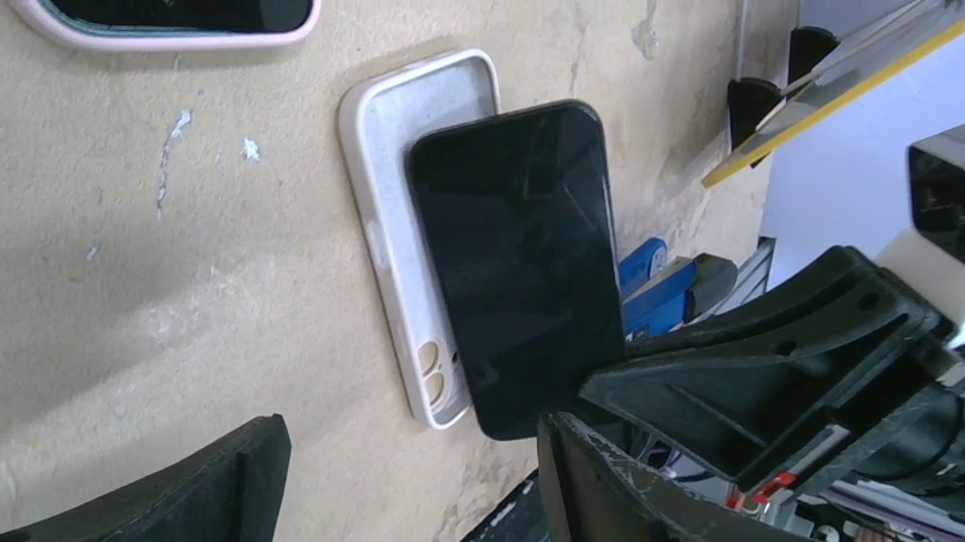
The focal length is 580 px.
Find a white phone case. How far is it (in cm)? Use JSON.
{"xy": [438, 93], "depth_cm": 22.1}
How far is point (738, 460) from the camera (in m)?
0.248
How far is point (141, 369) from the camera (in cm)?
16.4
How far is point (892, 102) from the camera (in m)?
0.567
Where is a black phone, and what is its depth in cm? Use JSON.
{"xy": [509, 182], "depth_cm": 21.1}
